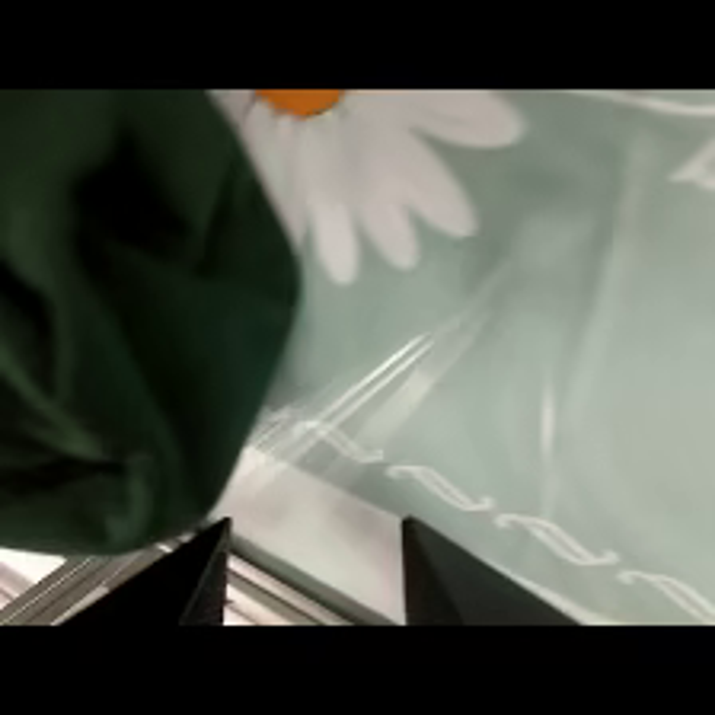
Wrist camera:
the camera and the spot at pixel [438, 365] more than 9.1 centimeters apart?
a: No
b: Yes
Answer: b
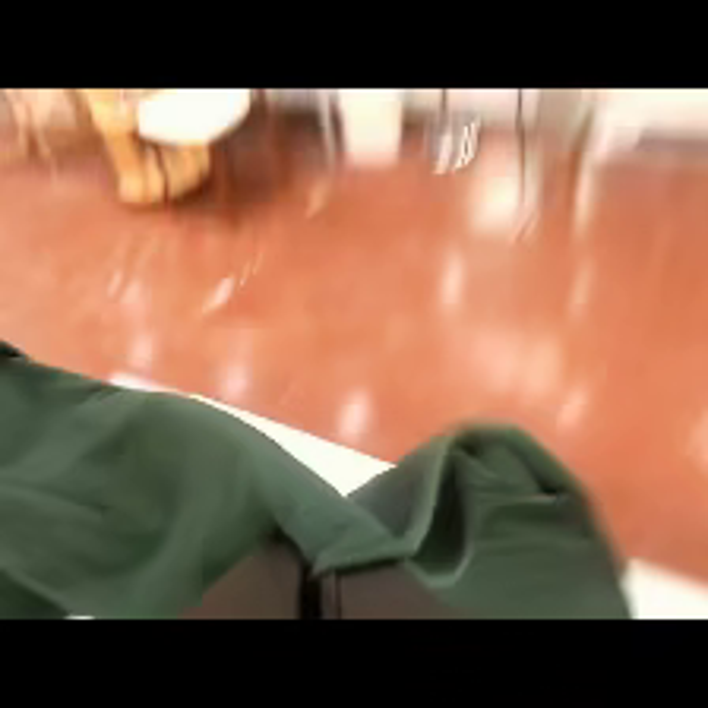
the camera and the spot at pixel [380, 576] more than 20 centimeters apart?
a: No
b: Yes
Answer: a
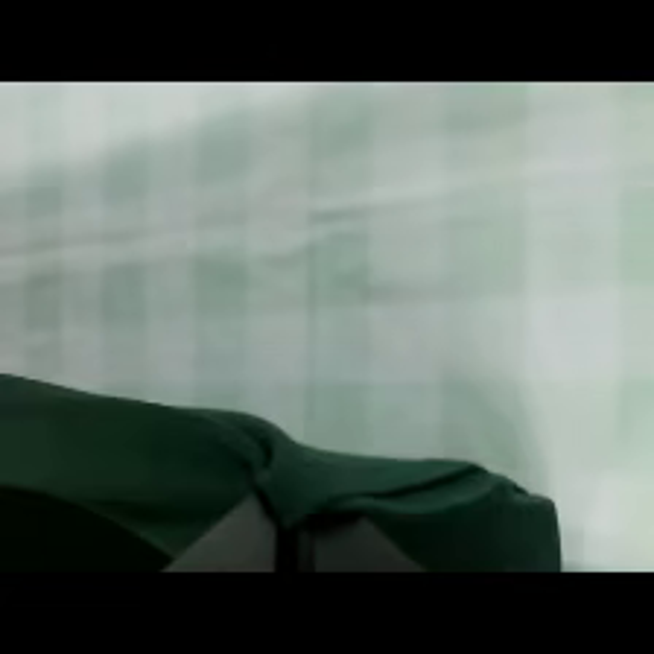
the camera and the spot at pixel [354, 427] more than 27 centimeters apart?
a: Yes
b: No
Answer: a
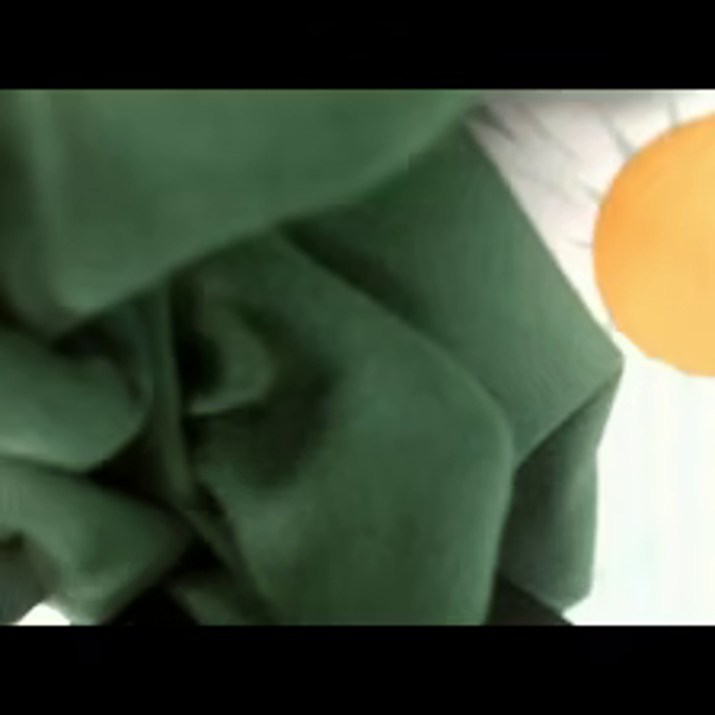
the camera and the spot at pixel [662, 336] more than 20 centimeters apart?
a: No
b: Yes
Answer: a
